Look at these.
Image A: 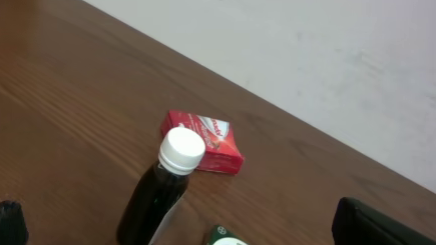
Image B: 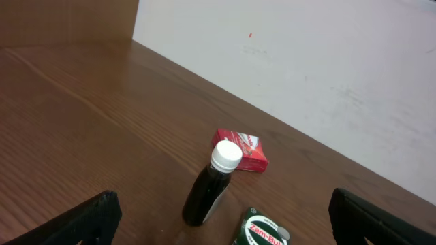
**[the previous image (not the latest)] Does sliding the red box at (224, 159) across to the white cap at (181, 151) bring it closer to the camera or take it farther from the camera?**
closer

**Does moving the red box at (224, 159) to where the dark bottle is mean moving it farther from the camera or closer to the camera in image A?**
closer

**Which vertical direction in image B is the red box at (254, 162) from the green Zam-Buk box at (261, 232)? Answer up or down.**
up

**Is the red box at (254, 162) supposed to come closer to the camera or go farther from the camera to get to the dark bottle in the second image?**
closer

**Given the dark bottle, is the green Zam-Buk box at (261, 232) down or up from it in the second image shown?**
down

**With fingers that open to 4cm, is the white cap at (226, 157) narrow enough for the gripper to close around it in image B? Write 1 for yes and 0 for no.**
1

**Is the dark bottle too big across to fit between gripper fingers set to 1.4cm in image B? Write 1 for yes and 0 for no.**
1

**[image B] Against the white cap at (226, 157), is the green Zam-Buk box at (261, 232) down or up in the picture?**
down

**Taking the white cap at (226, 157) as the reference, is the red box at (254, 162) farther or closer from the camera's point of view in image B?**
farther

